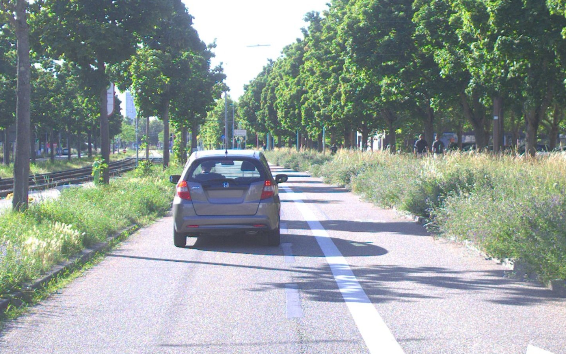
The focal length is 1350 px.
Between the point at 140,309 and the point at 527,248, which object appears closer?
the point at 140,309

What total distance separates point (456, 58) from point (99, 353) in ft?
151

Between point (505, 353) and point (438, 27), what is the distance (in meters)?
46.5

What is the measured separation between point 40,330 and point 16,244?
3248mm

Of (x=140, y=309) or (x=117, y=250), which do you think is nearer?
(x=140, y=309)

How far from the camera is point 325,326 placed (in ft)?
38.6

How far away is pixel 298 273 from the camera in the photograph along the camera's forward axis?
1669 cm

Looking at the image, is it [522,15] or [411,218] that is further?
[522,15]

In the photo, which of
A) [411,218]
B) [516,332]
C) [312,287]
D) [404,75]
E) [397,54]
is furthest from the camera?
[404,75]

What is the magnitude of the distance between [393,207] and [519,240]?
51.4 feet

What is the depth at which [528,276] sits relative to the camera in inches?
626

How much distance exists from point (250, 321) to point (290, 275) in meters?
4.16

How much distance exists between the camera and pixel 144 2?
32129mm

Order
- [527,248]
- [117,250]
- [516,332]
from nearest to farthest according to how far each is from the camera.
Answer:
1. [516,332]
2. [527,248]
3. [117,250]

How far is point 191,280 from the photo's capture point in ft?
51.9

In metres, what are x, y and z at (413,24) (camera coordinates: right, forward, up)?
(6.16, 63.85, 7.16)

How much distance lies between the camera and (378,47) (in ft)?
212

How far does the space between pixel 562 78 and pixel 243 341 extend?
44.2m

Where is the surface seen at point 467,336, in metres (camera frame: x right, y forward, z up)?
(1.50, 10.98, -1.29)

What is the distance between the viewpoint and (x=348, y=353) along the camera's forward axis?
33.6 ft

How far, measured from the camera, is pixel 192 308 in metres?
13.2

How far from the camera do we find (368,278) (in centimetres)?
1597

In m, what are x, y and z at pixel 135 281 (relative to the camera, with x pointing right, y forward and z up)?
(-1.72, 15.81, -1.21)
